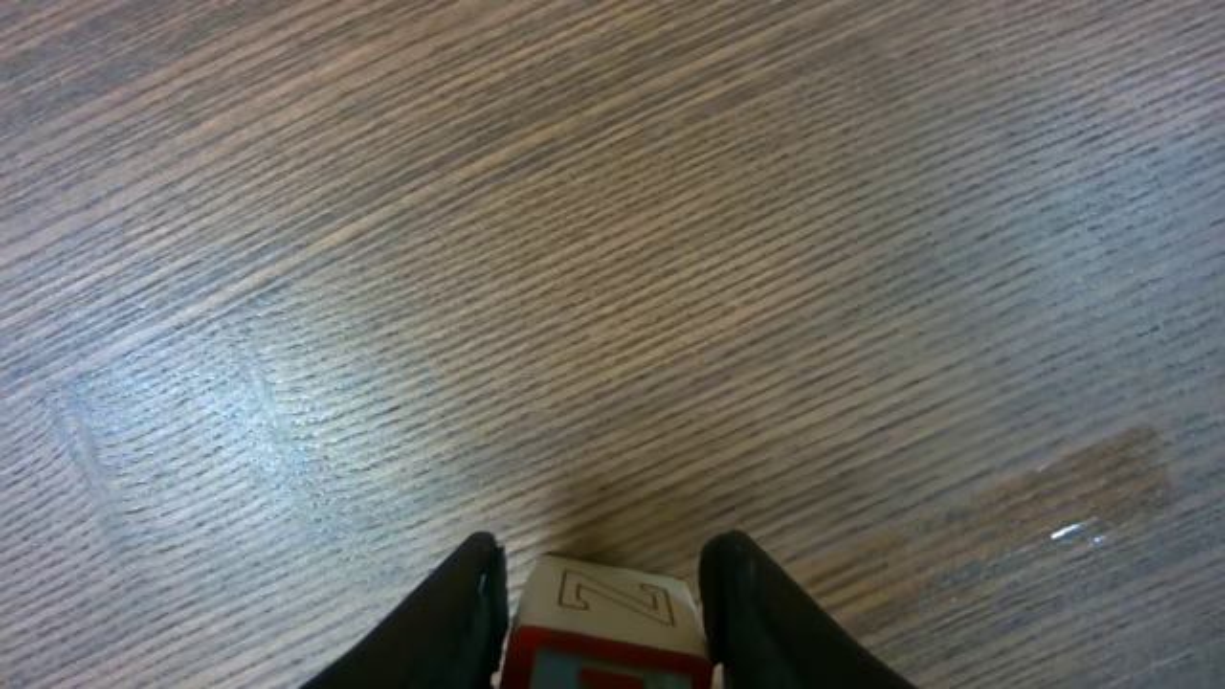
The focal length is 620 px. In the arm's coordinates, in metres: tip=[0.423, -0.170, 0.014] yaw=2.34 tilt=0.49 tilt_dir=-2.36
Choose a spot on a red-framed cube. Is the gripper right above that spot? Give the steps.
Red-framed cube: pixel (607, 622)
Where the gripper would land: (608, 565)
Gap right in the picture ~ 0.000 m
Gap up in the picture ~ -0.004 m
Picture right, in the arm's axes = (cos(yaw), sin(yaw)) = (cos(2.34), sin(2.34)) = (-0.696, 0.718)
Picture up, in the arm's axes = (-sin(yaw), cos(yaw)) = (-0.718, -0.696)
Move = gap right * picture right + gap up * picture up = 0.000 * (-0.696, 0.718) + (-0.004) * (-0.718, -0.696) = (0.003, 0.003) m
Goal = tip + move = (0.423, -0.170) + (0.003, 0.003) = (0.426, -0.167) m
Distance to move = sqrt(0.003**2 + 0.003**2) = 0.004 m
Lined up (within 0.02 m)? 0.004 < 0.02, so yes
